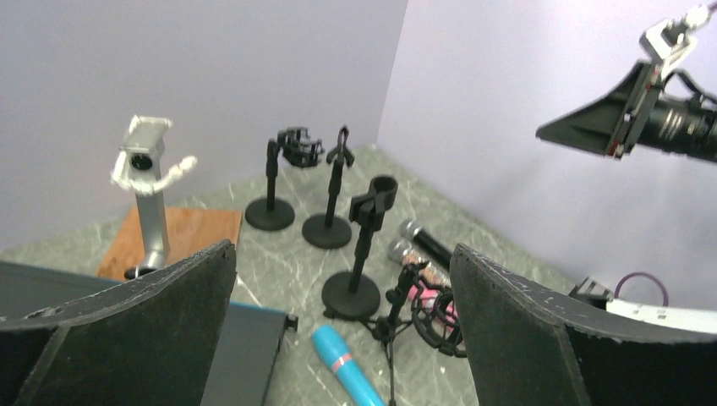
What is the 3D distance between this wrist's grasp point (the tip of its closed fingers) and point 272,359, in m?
0.419

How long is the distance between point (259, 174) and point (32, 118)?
0.463 metres

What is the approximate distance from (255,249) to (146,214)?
0.779ft

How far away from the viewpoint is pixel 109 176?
69.4 cm

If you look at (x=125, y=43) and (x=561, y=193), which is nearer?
(x=125, y=43)

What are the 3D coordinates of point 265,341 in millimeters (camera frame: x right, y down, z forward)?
(-131, 194, 520)

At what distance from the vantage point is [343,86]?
98.6 cm

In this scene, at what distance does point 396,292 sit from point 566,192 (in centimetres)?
53.8

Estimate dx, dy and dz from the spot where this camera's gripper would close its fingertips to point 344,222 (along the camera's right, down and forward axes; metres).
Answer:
(-0.024, 0.021, 0.691)

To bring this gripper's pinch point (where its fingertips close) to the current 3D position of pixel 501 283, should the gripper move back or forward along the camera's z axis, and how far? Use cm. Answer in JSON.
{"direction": "back", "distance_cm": 5.1}

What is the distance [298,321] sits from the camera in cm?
62.5

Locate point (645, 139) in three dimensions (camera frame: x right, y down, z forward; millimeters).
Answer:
(324, -73, 406)

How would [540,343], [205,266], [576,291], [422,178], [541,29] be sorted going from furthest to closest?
1. [422,178]
2. [576,291]
3. [541,29]
4. [205,266]
5. [540,343]

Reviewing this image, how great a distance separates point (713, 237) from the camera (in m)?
0.659

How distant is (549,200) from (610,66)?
30.5 centimetres

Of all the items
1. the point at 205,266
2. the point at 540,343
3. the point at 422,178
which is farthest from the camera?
the point at 422,178

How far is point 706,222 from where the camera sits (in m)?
0.660

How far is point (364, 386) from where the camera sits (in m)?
0.523

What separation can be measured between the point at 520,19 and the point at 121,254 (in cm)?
92.9

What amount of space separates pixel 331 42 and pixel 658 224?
804 millimetres

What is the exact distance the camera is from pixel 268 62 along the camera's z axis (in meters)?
0.797

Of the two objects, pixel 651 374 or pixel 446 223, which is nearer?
pixel 651 374

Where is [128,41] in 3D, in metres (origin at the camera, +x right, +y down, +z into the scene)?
(-0.380, -0.272, 0.601)

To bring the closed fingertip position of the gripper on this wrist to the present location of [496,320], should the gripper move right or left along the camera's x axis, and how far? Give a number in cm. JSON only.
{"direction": "right", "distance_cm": 4.4}

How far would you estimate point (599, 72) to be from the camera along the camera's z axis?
707 millimetres

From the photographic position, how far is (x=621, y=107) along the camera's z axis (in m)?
0.395
